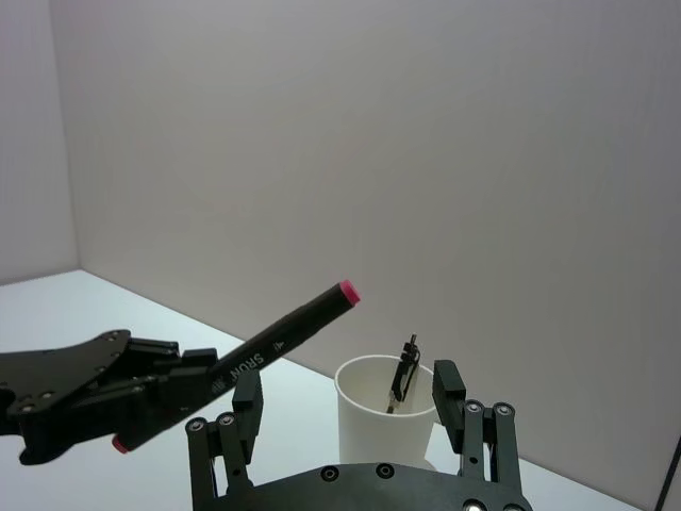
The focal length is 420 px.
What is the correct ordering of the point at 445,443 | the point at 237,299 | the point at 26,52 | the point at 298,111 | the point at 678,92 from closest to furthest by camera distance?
the point at 678,92, the point at 445,443, the point at 298,111, the point at 237,299, the point at 26,52

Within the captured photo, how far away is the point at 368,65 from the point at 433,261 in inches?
8.33

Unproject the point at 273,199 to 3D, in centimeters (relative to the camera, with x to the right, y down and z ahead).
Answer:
(-8.2, -7.2, 53.7)

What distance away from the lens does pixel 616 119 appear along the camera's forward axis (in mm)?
322

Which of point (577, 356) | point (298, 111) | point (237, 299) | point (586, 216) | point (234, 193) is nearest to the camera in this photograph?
point (586, 216)

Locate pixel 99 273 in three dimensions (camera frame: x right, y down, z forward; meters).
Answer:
(-0.479, 0.035, 0.836)

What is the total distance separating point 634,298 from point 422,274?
186mm

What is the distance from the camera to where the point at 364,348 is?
1.666 feet

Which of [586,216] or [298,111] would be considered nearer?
[586,216]

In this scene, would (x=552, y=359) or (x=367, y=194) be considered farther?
(x=367, y=194)

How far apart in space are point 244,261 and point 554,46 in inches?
17.22

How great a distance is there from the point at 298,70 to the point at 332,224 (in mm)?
178

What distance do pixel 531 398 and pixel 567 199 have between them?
0.195 m

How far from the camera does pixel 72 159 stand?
791 mm

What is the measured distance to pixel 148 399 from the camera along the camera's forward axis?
0.206 meters

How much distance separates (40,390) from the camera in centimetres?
19.4

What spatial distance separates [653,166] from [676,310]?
0.375 feet

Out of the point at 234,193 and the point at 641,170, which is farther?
the point at 234,193

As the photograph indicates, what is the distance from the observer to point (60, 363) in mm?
219

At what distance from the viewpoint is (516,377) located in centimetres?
41.0

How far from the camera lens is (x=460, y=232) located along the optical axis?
1.349 feet

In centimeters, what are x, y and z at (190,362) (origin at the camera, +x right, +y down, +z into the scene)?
(-7.8, 5.7, 22.3)

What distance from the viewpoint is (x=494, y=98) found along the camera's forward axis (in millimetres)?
368
